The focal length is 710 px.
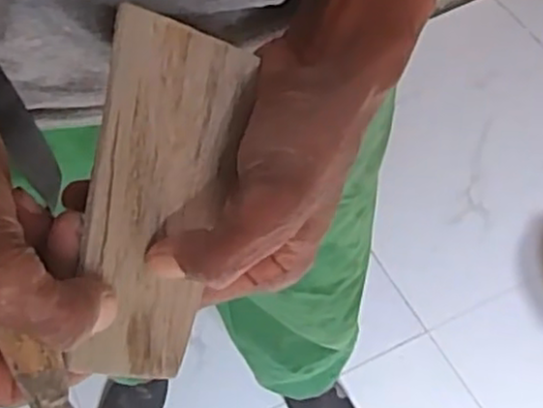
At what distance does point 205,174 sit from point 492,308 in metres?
1.21

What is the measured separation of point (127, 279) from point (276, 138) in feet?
0.28

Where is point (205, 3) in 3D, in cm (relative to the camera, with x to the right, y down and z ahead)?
(-3.4, -10.0, 35.3)

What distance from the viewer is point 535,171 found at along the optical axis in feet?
5.23

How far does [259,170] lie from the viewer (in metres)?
0.29

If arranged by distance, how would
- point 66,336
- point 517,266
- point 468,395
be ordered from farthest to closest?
point 517,266, point 468,395, point 66,336

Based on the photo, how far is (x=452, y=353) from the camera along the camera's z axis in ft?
4.49

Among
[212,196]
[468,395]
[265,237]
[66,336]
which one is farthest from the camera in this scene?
[468,395]

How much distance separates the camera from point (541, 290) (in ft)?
4.83

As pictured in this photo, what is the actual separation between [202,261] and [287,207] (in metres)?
0.04

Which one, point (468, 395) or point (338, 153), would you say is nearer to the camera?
point (338, 153)

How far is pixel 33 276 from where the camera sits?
0.774 feet

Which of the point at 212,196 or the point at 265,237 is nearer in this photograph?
the point at 265,237

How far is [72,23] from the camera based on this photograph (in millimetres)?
345

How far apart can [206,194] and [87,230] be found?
0.06 m

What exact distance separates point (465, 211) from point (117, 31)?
1.29m

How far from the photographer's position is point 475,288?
143.4 cm

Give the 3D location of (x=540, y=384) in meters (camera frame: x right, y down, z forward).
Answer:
(0.481, 0.329, 1.395)

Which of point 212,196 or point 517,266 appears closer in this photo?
point 212,196

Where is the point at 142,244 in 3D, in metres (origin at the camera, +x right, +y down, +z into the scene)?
(-0.056, 0.017, 0.300)

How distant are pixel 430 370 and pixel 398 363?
0.06 metres

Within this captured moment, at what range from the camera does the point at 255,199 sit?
290 millimetres

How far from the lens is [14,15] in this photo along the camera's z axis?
1.102 feet
